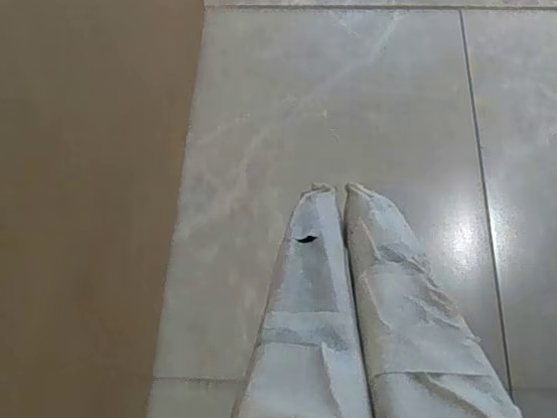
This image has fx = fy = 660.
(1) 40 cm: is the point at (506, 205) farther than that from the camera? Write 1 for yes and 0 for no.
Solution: 1
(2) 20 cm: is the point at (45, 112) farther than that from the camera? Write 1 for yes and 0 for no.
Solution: 1
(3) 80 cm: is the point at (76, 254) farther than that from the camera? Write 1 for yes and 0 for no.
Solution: 0
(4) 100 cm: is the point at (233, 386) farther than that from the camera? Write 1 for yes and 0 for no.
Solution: 0
